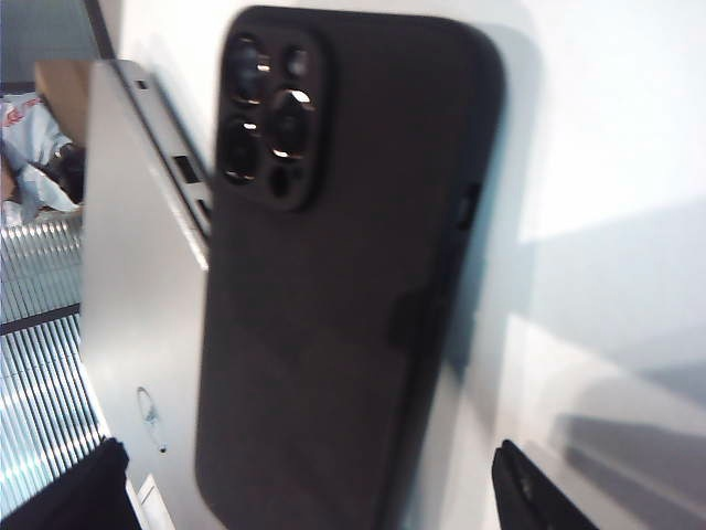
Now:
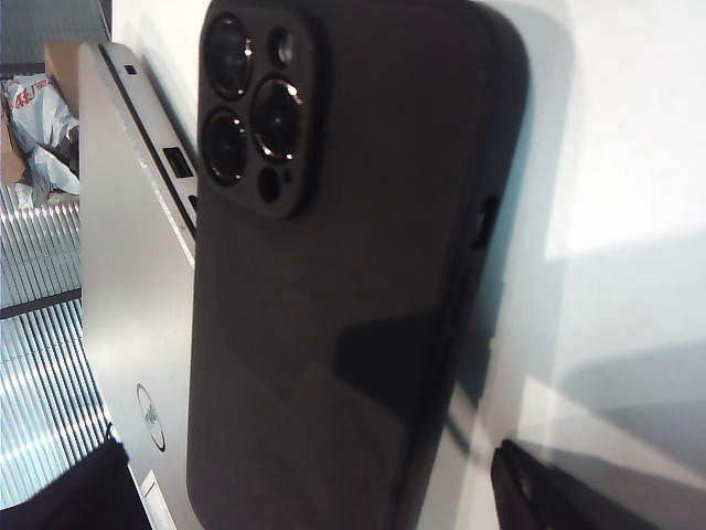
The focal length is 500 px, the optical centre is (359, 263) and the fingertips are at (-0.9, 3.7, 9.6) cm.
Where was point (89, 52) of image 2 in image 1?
[103, 69]
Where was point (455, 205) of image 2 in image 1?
[443, 192]
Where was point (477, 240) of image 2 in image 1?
[461, 221]
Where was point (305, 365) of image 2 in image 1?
[310, 342]
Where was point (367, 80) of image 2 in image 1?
[370, 88]
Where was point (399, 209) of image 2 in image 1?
[396, 198]
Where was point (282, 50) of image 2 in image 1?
[293, 64]
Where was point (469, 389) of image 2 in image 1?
[456, 361]
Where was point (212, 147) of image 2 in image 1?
[228, 150]
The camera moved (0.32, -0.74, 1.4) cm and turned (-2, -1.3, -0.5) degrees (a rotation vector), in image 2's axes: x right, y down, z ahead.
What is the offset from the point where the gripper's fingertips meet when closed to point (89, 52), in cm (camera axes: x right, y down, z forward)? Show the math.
Match in image 1: (103, 69)
Lens distortion: small
Without the rotation = (103, 69) rotated by (2, 1.3, 0.5) degrees = (115, 49)
Disparity in x = 115 - 89 = 26 px
Pixels from centre = 115 - 359 = -244 px
Depth = (focal length · move right - pixels from centre · move ahead) / disparity = (500 · 0.32 - (-244) · 1.4) / 26 = (160 - (-341.6)) / 26 = 501.6 / 26 = 19.3 cm
Right of the camera = (x - centre x) · depth / focal length = (89 - 359) · 19.3 / 500 = -10.4 cm
Down from the camera = (y - centre y) · depth / focal length = (52 - 263) · 19.3 / 500 = -8.1 cm
Offset = (right, down, depth) - fingertips = (-10.4, -8.1, 19.3) - (-0.9, 3.7, 9.6) = (-9.5, -11.8, 9.7) cm
If I closed now, would that point be between the fingertips? no
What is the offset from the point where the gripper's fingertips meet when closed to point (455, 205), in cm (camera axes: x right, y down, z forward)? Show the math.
Match in image 1: (443, 192)
Lens distortion: small
Without the rotation = (443, 192) rotated by (2, 1.3, 0.5) degrees = (456, 175)
Disparity in y = 175 - 205 = -30 px
Pixels from centre = 175 - 263 = -88 px
Depth = (focal length · move down - pixels from centre · move ahead) / disparity = (500 · (-0.74) - (-88) · 1.4) / (-30) = (-370 - (-123.2)) / (-30) = -246.8 / (-30) = 8.2 cm
Right of the camera = (x - centre x) · depth / focal length = (455 - 359) · 8.2 / 500 = 1.6 cm
Down from the camera = (y - centre y) · depth / focal length = (205 - 263) · 8.2 / 500 = -1.0 cm
Offset = (right, down, depth) - fingertips = (1.6, -1.0, 8.2) - (-0.9, 3.7, 9.6) = (2.5, -4.7, -1.4) cm
If I closed now, would that point be between the fingertips? no
